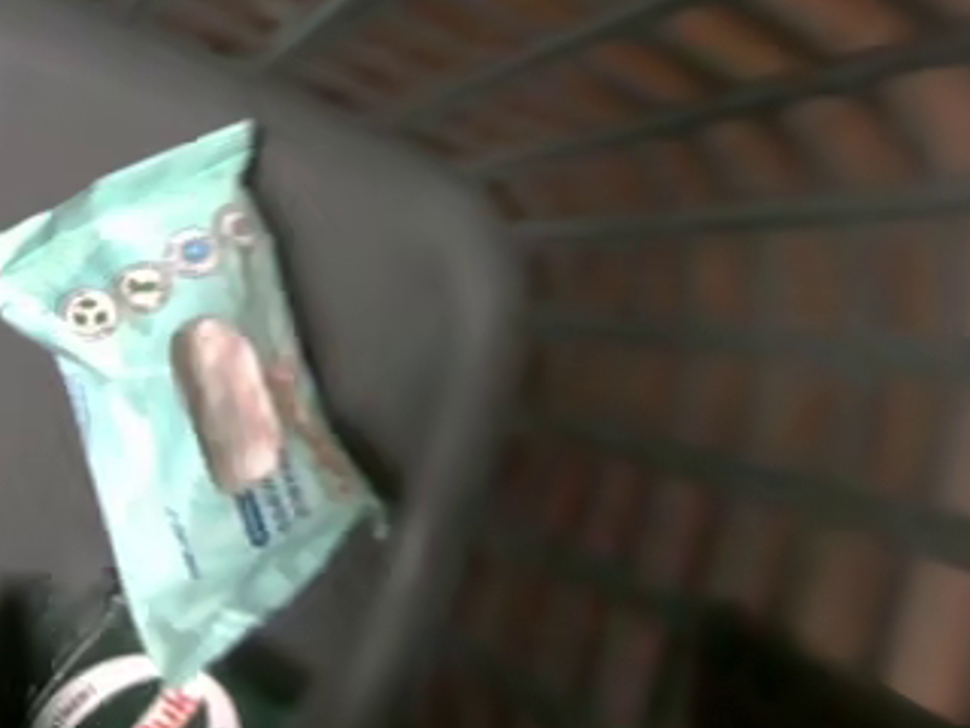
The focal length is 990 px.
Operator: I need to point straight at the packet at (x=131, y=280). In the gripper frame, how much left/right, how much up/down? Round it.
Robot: Move 7 cm left and 4 cm down.
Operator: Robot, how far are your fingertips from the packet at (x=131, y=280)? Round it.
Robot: I estimate 18 cm.
